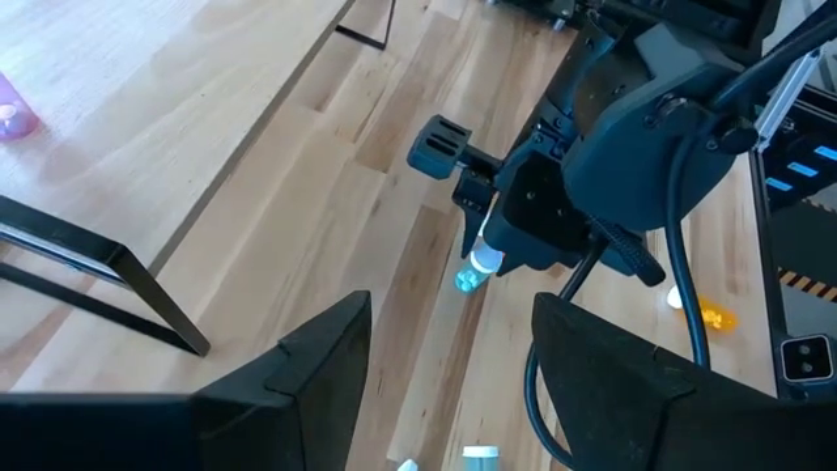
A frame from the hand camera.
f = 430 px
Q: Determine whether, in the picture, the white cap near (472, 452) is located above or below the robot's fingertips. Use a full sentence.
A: In the picture, the white cap near (472, 452) is below the robot's fingertips.
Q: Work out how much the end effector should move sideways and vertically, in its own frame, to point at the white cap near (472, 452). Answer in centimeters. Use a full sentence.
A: To line the gripper up with the white cap near (472, 452) in its own frame, it should move 3.1 centimeters to the right and 22.4 centimeters down.
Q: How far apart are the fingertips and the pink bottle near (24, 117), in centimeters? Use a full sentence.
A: The pink bottle near (24, 117) is located 26.2 centimeters from the end effector's fingertips.
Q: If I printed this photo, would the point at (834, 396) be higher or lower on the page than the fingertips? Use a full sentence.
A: The point at (834, 396) is lower in the photo.
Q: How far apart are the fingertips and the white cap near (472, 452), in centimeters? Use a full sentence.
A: The white cap near (472, 452) is located 28.0 centimeters from the end effector's fingertips.
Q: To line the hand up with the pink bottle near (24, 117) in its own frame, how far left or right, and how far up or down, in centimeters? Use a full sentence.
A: To line the gripper up with the pink bottle near (24, 117) in its own frame, it should move 22.1 centimeters to the left and 4.0 centimeters up.
